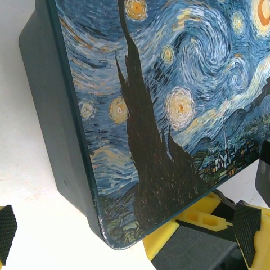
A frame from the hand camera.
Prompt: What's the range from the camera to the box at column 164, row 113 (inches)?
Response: Approximately 4.6in

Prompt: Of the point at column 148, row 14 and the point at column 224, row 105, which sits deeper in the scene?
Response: The point at column 224, row 105

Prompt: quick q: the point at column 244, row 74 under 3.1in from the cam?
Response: No

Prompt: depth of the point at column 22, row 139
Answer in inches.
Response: Approximately 5.7in

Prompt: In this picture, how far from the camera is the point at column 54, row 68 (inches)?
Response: Approximately 3.5in

